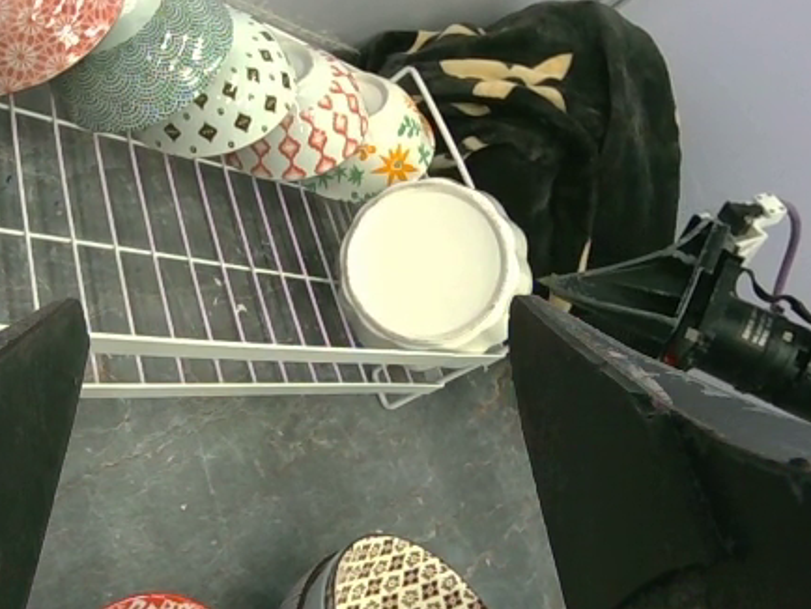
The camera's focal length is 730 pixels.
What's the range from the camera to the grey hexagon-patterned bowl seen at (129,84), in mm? 399 millimetres
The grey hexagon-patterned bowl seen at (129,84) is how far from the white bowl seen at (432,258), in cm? 22.8 centimetres
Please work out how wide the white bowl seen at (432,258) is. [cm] 12.5 centimetres
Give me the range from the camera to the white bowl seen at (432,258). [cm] 49.2 centimetres
